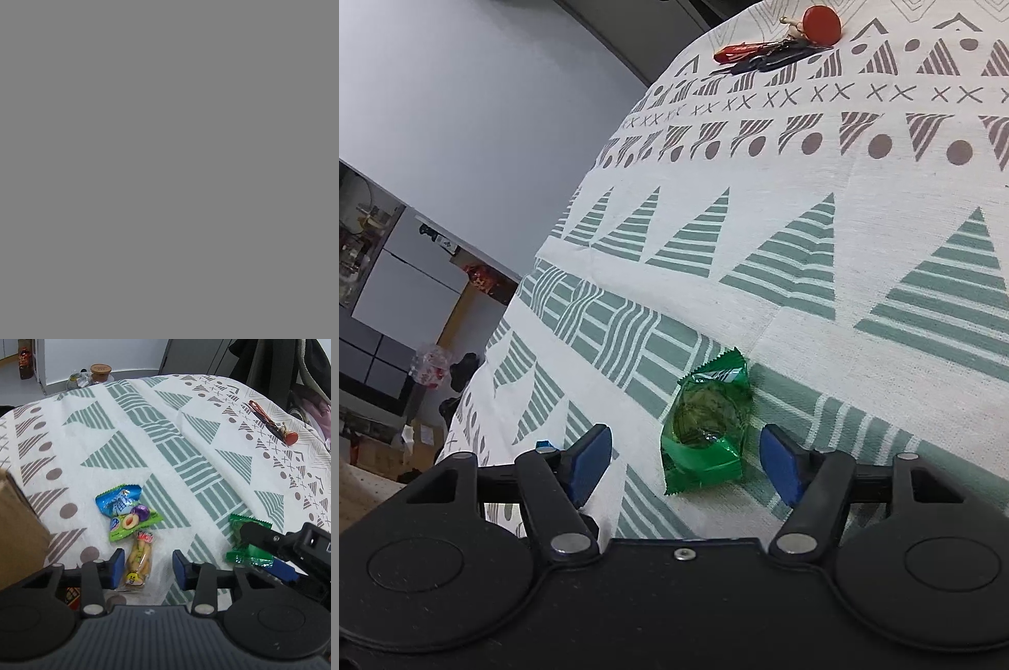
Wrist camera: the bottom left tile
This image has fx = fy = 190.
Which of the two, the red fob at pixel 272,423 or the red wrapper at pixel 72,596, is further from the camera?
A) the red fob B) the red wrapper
A
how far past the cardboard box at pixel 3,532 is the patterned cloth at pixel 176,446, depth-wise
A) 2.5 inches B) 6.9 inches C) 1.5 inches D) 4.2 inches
B
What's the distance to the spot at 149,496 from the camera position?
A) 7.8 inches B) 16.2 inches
A
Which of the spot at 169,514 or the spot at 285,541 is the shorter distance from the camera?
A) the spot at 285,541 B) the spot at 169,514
A
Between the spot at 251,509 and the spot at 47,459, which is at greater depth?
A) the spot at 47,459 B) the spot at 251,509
B
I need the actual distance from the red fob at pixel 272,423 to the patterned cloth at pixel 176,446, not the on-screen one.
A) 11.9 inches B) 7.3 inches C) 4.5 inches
A
